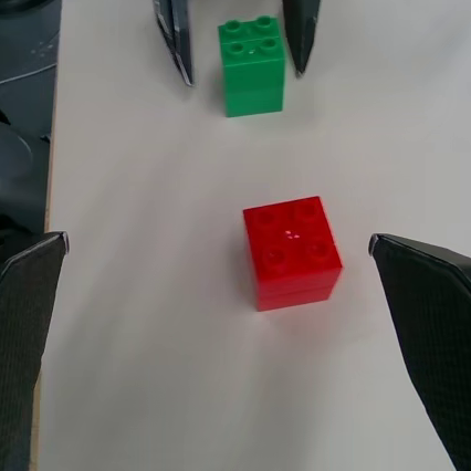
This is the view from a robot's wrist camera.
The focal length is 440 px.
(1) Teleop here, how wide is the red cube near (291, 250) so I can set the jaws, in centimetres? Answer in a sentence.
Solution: A grasp on the red cube near (291, 250) requires a jaw opening of about 3.1 cm.
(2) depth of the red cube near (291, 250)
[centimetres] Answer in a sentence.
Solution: From the viewpoint of this photo, the red cube near (291, 250) is 15.8 cm away.
